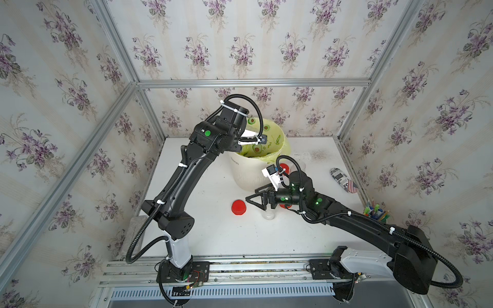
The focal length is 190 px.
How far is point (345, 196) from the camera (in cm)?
98.0
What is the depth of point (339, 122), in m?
1.212
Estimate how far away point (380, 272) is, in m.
0.518
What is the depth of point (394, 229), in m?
0.441
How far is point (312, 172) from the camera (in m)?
1.077
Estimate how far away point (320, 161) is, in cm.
111.9
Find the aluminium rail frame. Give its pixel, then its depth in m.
(268, 275), 0.741 m
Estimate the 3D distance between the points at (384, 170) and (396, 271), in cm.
61.6
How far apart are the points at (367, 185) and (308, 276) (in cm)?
60.9
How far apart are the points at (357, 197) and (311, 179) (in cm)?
55.0
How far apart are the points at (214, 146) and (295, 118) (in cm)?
85.1
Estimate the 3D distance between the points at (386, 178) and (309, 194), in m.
0.568
